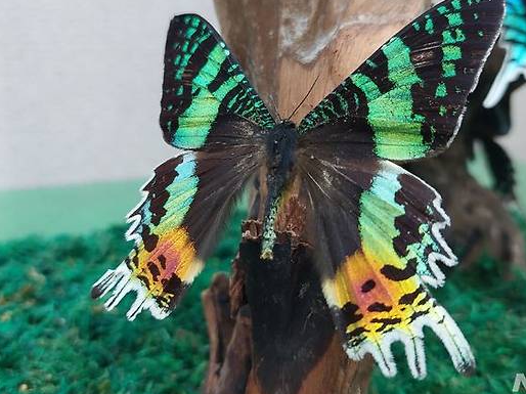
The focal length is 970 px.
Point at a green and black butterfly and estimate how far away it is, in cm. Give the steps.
Pixel: (322, 174)
Edge pixels: (95, 285), (457, 128)
Size in the image = √((457 - 95)² + (285 - 128)²) = 395 px
True size ≈ 8.6 cm
Depth = focal length · true size / size in the image = 970 · 8.6 / 395 = 21.1 cm
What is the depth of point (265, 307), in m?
0.226
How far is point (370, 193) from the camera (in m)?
0.207
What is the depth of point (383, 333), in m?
0.202
